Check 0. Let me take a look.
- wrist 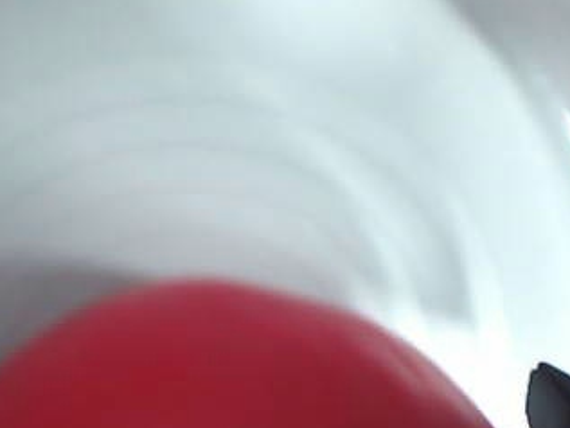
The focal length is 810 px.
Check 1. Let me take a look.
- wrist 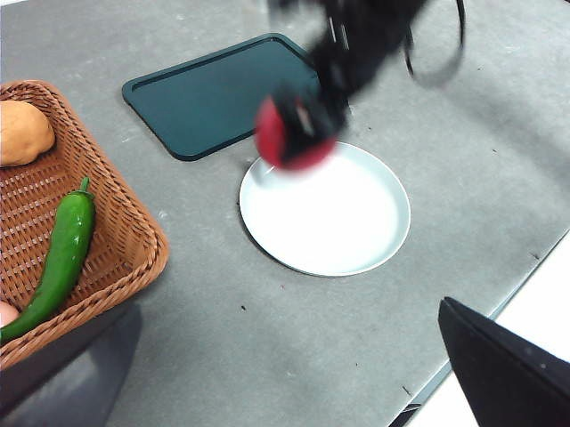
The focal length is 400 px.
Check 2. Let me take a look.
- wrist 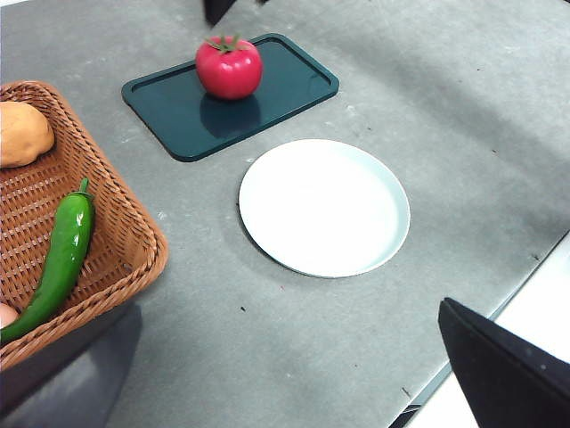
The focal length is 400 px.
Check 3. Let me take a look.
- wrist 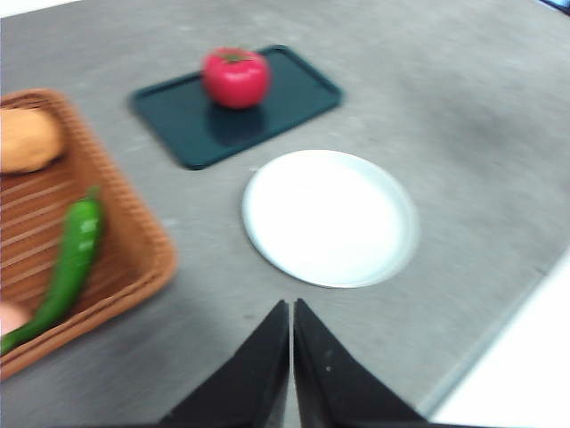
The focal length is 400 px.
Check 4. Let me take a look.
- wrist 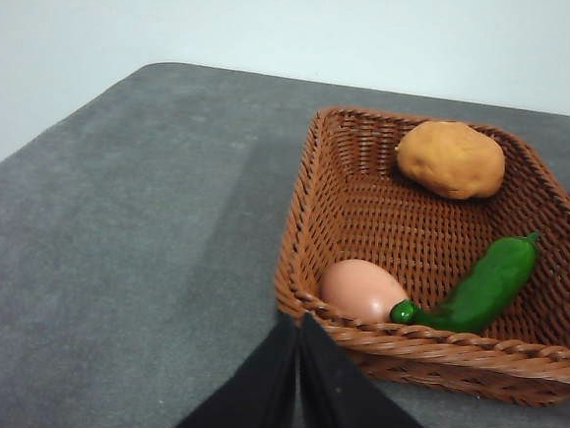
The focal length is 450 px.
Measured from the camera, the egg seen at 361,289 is 239 mm away.
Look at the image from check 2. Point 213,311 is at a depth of 374 mm.
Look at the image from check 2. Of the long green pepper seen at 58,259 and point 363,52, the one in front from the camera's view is the long green pepper seen at 58,259.
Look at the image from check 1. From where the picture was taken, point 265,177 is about 464 mm away.
